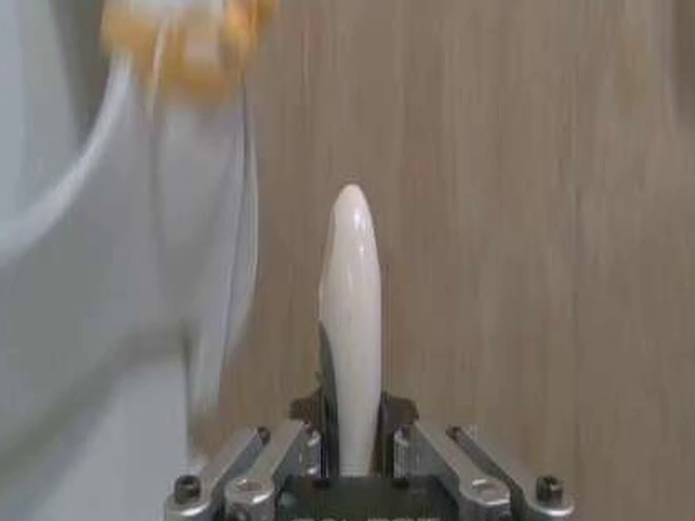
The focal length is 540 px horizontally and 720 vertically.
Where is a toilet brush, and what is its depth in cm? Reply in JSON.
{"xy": [351, 320], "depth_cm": 19.2}
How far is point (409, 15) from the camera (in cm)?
55.1
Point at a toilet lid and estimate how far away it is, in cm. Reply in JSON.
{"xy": [152, 89], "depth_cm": 26.1}
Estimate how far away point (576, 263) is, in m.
0.482
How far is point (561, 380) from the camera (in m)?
0.489
